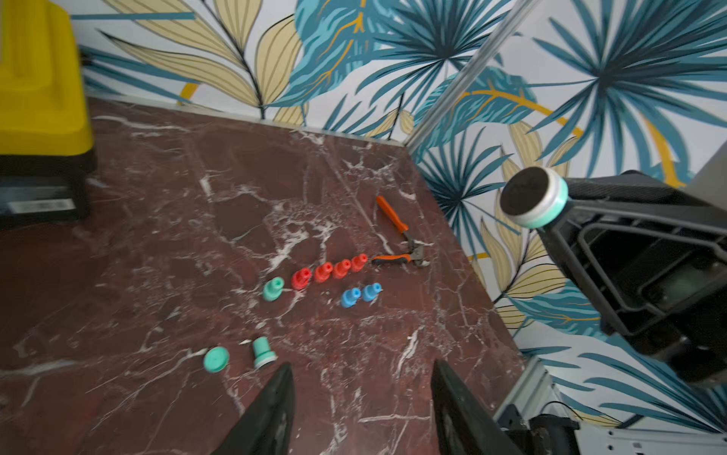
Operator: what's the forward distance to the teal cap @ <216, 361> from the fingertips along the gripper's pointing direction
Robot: Estimated 0.150 m.
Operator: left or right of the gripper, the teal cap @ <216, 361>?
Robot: Left.
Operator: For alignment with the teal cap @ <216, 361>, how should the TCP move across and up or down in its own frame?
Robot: You'd move 0.184 m to the left and 0.196 m down.
